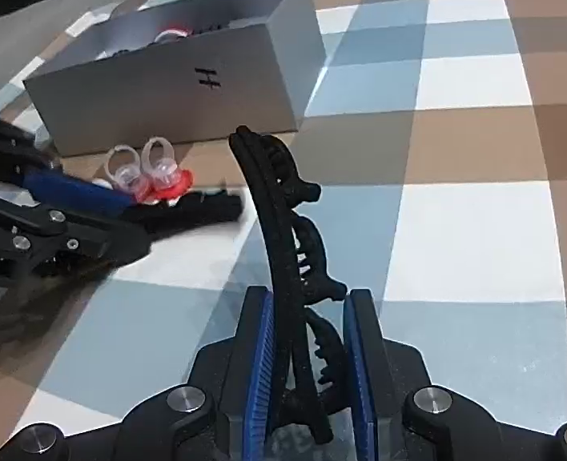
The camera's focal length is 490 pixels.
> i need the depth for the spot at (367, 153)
Roughly 23.3 centimetres from the viewpoint.
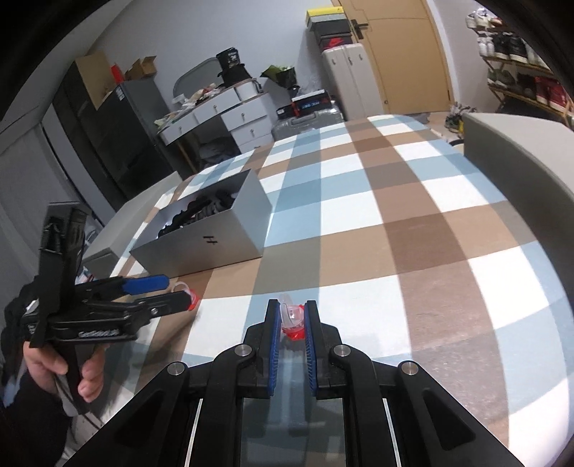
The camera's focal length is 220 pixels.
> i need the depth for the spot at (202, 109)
Roughly 134.3 centimetres from the viewpoint.
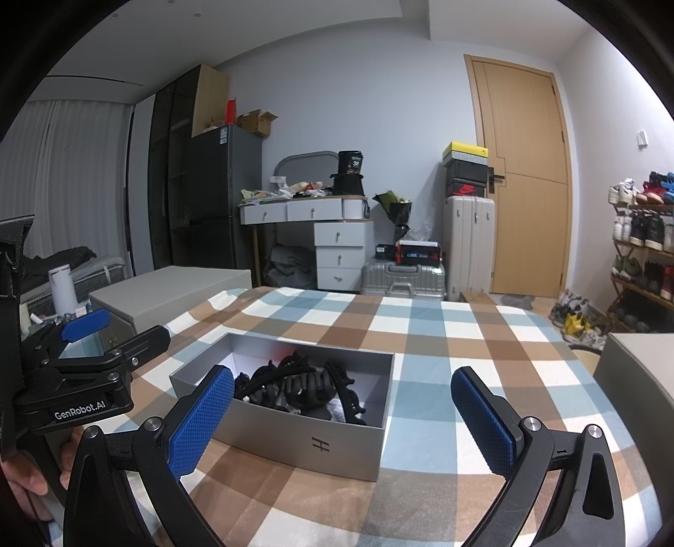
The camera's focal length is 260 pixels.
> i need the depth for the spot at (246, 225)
Roughly 195.2 centimetres from the viewpoint.
